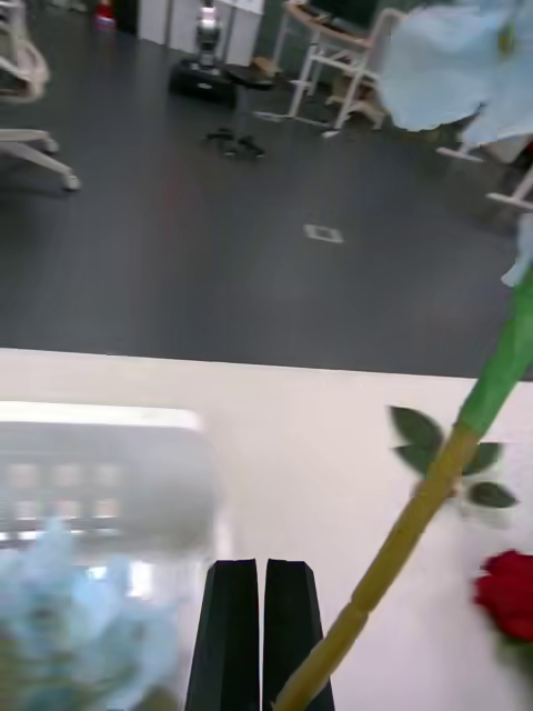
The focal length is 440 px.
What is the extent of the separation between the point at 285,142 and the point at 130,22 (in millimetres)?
2615

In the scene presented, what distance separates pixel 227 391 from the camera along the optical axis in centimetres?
46.0

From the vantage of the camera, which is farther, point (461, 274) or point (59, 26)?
point (59, 26)

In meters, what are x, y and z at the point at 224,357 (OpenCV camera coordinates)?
(-0.141, 0.005, 1.569)

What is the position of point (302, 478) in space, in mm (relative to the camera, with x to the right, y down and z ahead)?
(36, 115, 409)

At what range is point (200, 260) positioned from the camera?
1959 mm

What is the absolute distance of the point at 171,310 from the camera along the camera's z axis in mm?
1668

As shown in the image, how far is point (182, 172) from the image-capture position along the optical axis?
8.382 ft

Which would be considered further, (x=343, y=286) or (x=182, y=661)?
(x=343, y=286)

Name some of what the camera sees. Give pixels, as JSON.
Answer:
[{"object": "pale-blue fluffy flower", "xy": [468, 60]}]

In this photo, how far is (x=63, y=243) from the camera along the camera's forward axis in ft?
5.79

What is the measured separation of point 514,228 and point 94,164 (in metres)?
3.23

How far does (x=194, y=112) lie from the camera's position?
133.24 inches

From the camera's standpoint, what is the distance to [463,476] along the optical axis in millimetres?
460

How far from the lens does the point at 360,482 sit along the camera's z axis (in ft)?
1.39

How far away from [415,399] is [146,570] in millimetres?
367

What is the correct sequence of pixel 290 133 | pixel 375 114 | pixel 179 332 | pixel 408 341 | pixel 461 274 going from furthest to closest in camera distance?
pixel 375 114, pixel 290 133, pixel 461 274, pixel 408 341, pixel 179 332

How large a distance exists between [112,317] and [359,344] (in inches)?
39.14
